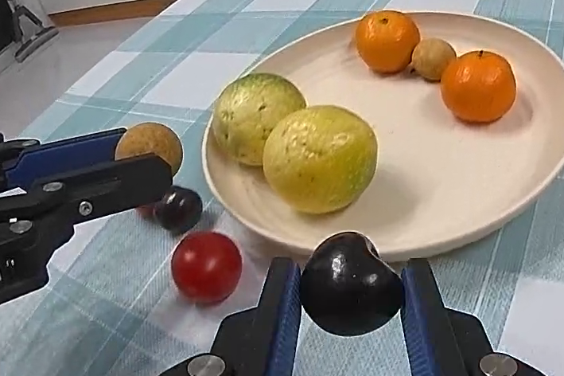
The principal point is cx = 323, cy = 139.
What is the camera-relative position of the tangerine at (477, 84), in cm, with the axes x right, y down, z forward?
(6.5, -3.7, 23.7)
